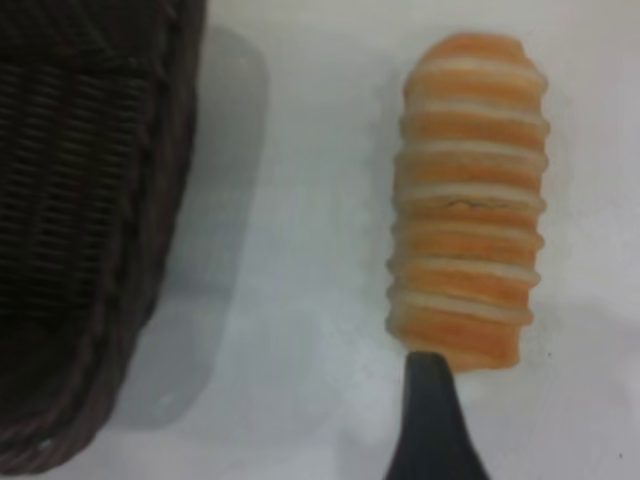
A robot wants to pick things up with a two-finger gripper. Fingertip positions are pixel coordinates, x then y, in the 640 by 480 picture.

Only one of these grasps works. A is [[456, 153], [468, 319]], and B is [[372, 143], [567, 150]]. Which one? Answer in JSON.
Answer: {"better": "B", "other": "too_narrow"}

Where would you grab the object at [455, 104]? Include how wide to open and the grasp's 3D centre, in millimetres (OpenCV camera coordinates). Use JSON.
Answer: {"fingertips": [[369, 189], [563, 210]], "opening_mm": 87, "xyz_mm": [69, -21, 279]}

